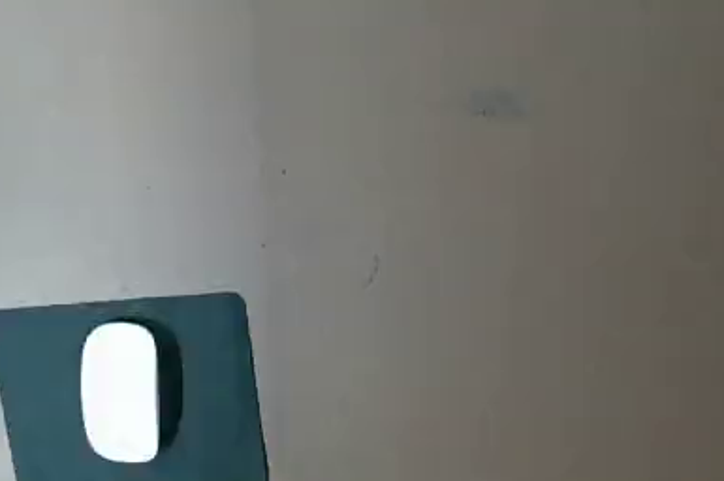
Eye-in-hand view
Query: With the gripper opened to 100 mm, will the mouse at column 123, row 389 fit between the fingers?
Result: Yep
